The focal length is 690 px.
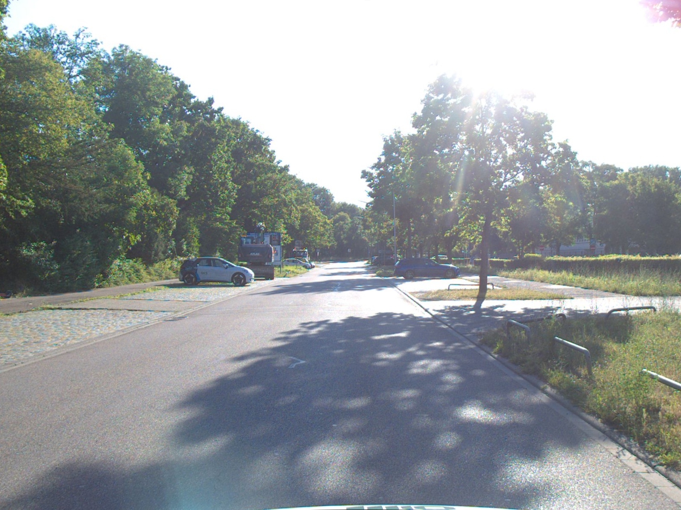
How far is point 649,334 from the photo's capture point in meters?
12.3

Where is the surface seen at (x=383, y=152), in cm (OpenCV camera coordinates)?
(386, -870, 6074)

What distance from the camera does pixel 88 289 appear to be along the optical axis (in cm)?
3222

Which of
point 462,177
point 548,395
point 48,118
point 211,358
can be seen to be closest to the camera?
point 548,395

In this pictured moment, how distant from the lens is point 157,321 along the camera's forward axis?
18.7 metres

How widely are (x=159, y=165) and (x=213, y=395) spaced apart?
4722 cm

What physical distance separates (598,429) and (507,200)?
19195 millimetres

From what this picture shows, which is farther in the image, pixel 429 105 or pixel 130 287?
pixel 130 287

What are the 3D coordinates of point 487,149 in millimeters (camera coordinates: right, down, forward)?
(5765, -3942, 26740)

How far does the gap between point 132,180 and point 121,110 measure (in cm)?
1671

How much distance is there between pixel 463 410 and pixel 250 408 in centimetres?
214

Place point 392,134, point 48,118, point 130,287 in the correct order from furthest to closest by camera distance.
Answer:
point 392,134, point 130,287, point 48,118

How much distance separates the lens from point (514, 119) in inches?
947

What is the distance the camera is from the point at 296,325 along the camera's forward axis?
15.7 m

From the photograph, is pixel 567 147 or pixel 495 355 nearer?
pixel 495 355

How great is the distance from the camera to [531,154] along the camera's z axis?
28389mm

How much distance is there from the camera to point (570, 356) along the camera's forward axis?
30.6ft

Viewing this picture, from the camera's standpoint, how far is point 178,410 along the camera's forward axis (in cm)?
690

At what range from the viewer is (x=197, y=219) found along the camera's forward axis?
61.4 meters

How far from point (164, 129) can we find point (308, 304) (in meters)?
30.1

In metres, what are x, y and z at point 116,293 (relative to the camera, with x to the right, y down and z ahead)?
(-9.73, 1.59, 30.24)

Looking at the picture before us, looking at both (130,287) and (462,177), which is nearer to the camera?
(462,177)

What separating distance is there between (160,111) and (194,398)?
153 ft
